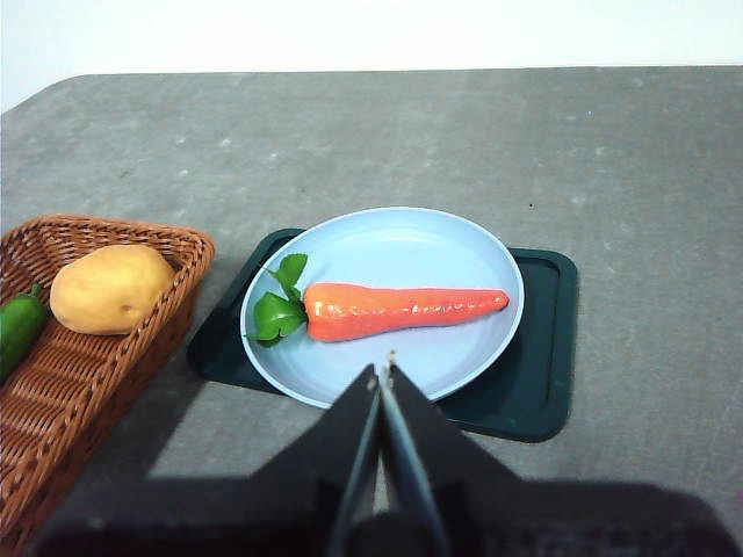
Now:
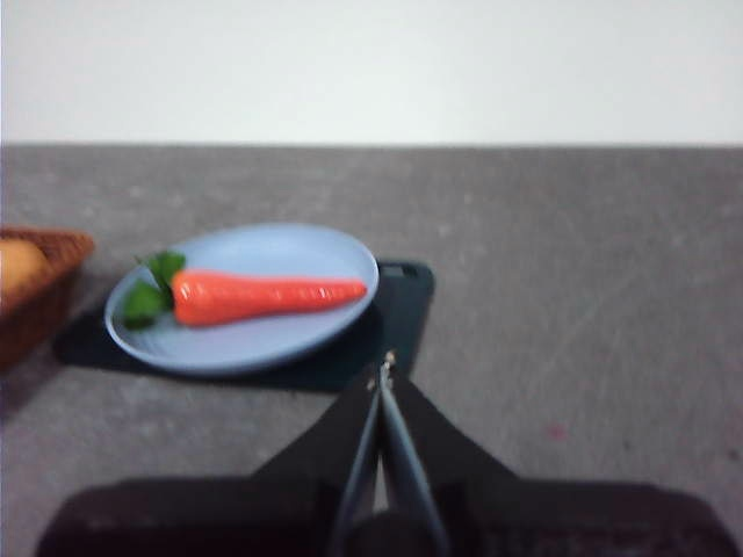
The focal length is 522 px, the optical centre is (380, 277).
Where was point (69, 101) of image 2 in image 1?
[138, 30]
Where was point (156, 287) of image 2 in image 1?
[284, 297]
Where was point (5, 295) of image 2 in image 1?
[142, 322]
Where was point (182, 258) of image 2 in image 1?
[304, 259]
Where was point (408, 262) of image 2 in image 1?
[547, 255]
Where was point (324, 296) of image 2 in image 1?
[464, 309]
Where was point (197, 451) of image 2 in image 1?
hidden
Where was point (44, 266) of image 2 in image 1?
[171, 279]
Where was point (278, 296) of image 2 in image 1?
[415, 310]
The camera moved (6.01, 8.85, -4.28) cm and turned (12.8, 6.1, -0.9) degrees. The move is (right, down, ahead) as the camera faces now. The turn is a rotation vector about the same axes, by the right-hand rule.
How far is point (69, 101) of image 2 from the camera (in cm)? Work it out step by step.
Match in image 1: (138, 30)
Lens distortion: small
Corrected for the turn = (138, 30) rotated by (-12.8, -6.1, 0.9) degrees = (92, 148)
Disparity in y = 148 - 101 = 47 px
Pixels from centre = 148 - 277 = -129 px
Depth = (focal length * move down - pixels from centre * move ahead) / disparity = (522 * 8.85 - (-129) * (-4.28)) / 47 = (4619.7 - 552.12) / 47 = 4067.58 / 47 = 86.5 cm
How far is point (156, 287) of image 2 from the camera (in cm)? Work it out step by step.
Match in image 1: (284, 297)
Lens distortion: small
Corrected for the turn = (284, 297) rotated by (-12.8, -6.1, 0.9) degrees = (219, 417)
Disparity in y = 417 - 287 = 130 px
Pixels from centre = 417 - 277 = 140 px
Depth = (focal length * move down - pixels from centre * move ahead) / disparity = (522 * 8.85 - 140 * (-4.28)) / 130 = (4619.7 - (-599.2)) / 130 = 5218.9 / 130 = 40.1 cm
